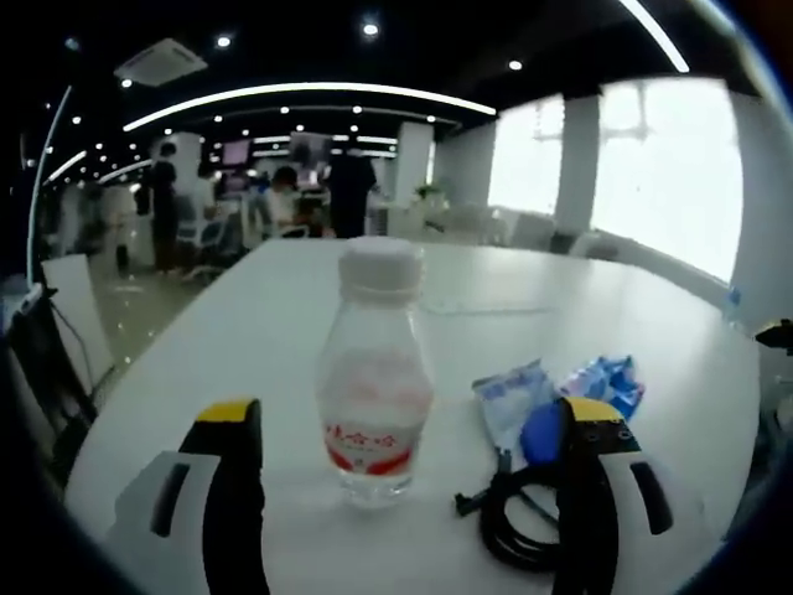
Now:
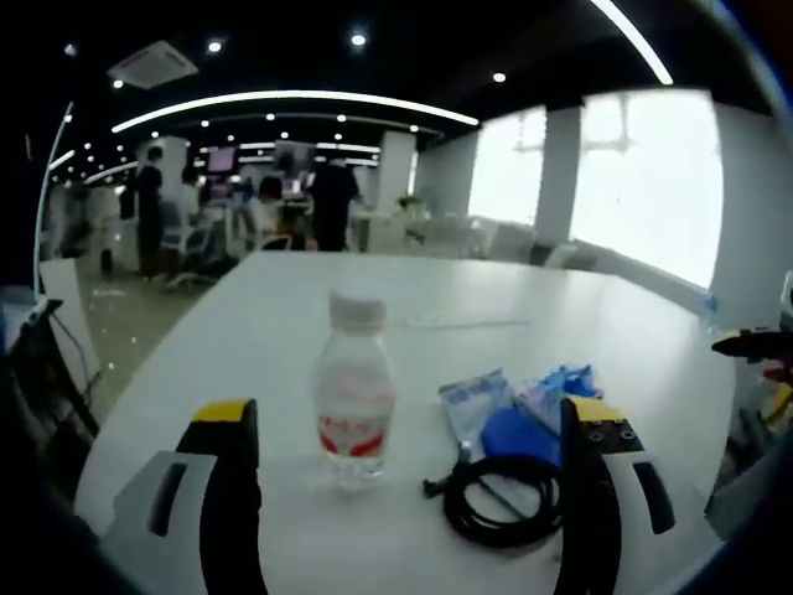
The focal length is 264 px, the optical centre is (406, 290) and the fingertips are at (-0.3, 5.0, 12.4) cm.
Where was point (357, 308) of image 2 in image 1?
[380, 266]
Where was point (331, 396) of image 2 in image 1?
[340, 393]
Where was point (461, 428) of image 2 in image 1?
[497, 428]
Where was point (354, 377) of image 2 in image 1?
[373, 364]
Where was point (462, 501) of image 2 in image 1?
[502, 519]
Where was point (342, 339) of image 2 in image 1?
[357, 312]
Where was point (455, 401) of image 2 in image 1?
[491, 396]
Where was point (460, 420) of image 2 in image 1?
[496, 419]
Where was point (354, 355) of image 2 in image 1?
[373, 334]
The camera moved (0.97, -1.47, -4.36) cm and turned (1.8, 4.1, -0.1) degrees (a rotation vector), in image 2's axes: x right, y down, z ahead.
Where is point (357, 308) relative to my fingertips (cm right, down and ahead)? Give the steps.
Match in image 1: (380, 266)
Lens distortion: small
Corrected for the turn = (380, 266) rotated by (-1.8, -4.1, 0.1) degrees = (361, 274)
Shift in y = 274 − 308 = -34 px
Pixels from centre = 274 − 290 = -16 px
Depth = (focal length × move down − pixels from centre × move ahead) ÷ shift = (264 × (-1.47) − (-16) × (-4.36)) ÷ (-34) = (-388.08 − 69.76) ÷ (-34) = -457.84 ÷ (-34) = 13.5 cm
Right of the camera = (x − centre x) × depth ÷ focal length = (357 − 406) × 13.5 ÷ 264 = -2.5 cm
Down from the camera = (y − centre y) × depth ÷ focal length = (308 − 290) × 13.5 ÷ 264 = 0.9 cm
From the fingertips = (right, down, depth) − fingertips = (-2.5, 0.9, 13.5) − (-0.3, 5.0, 12.4) = (-2.2, -4.1, 1.1) cm
Would closing now pinch that exact spot? no
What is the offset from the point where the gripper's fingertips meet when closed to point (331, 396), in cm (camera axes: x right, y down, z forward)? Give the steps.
Match in image 1: (340, 393)
Lens distortion: too large to triangulate
Estimated depth ≈ 13.5 cm
Right of the camera ≈ -4.2 cm
Down from the camera ≈ 5.9 cm
From the fingertips = (right, down, depth) − fingertips = (-4.2, 5.9, 13.5) − (-0.3, 5.0, 12.4) = (-3.9, 0.9, 1.1) cm
Would closing now pinch that exact spot? maybe
